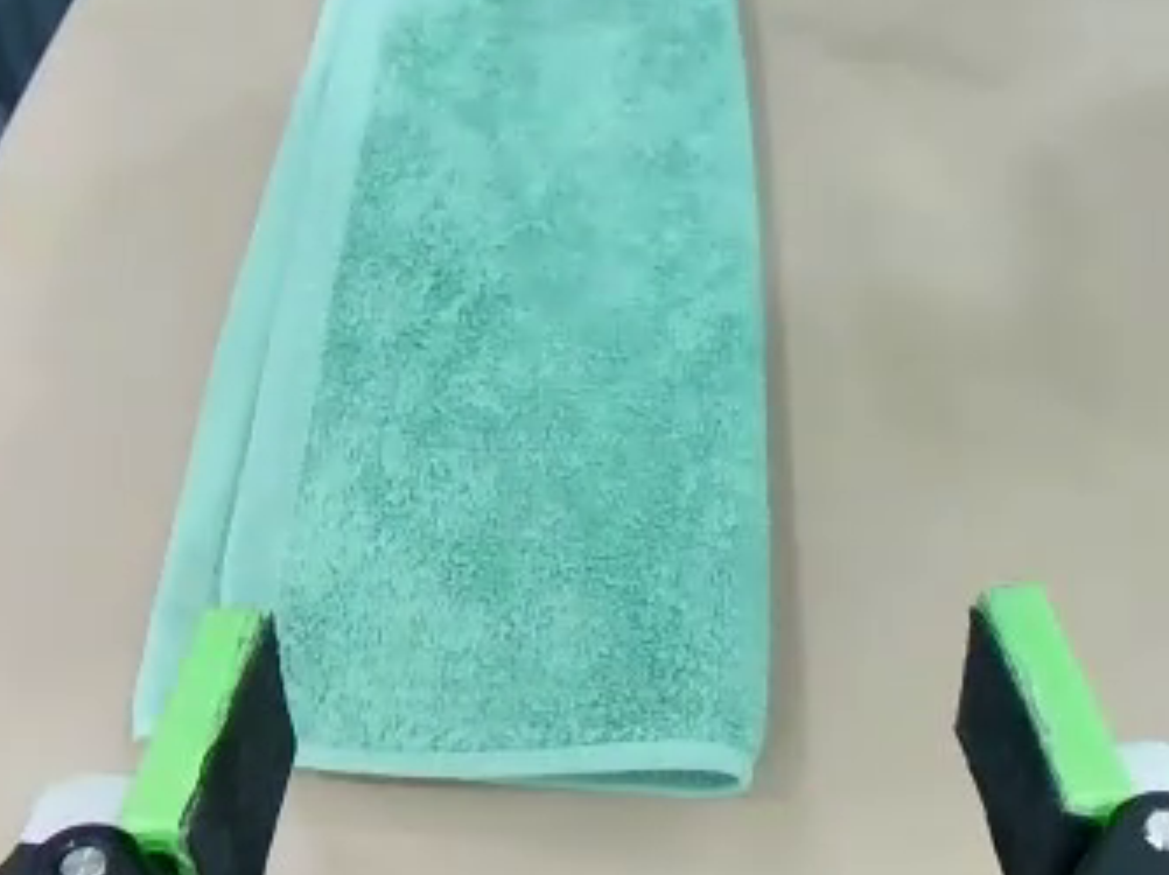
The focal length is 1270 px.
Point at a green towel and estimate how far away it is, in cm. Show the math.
Position in the image: (481, 439)
Endpoints: (222, 338), (764, 369)
Apparent size = sqrt((764 - 222)**2 + (369 - 338)**2) = 543 px
Real size ~ 18.0 cm
Distance = focal length * real size / apparent size = 1270 * 18.0 / 543 = 42.1 cm
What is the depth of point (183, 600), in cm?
35.0
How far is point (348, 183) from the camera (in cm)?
45.3
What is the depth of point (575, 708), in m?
0.340
